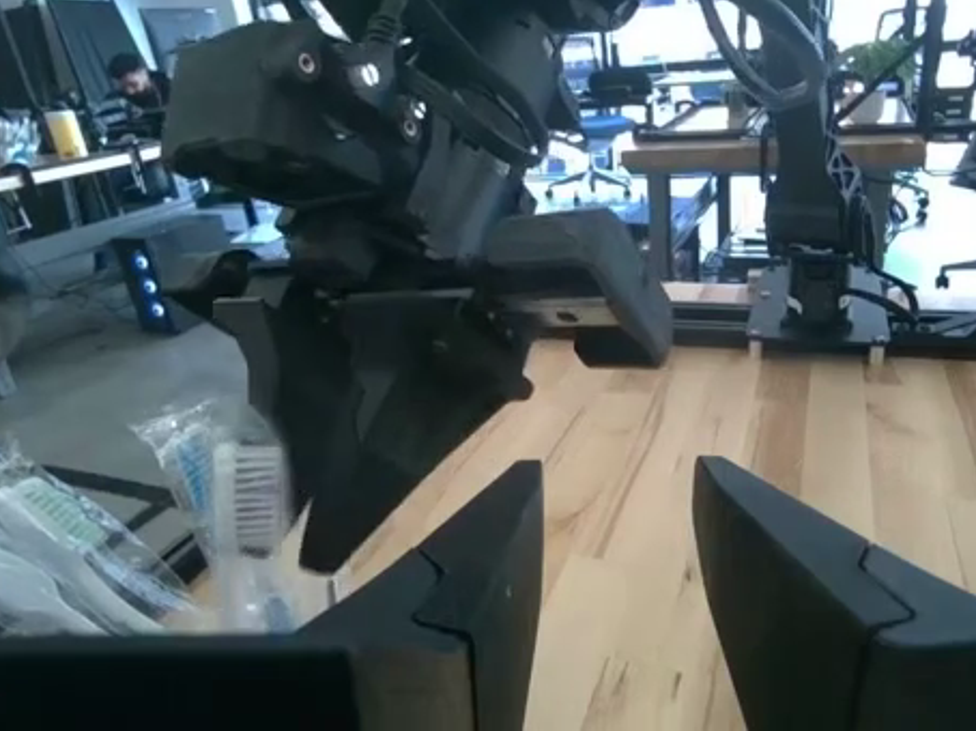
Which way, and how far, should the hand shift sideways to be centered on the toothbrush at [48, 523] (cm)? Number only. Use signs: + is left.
16.6
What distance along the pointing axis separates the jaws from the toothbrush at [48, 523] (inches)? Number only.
3.2
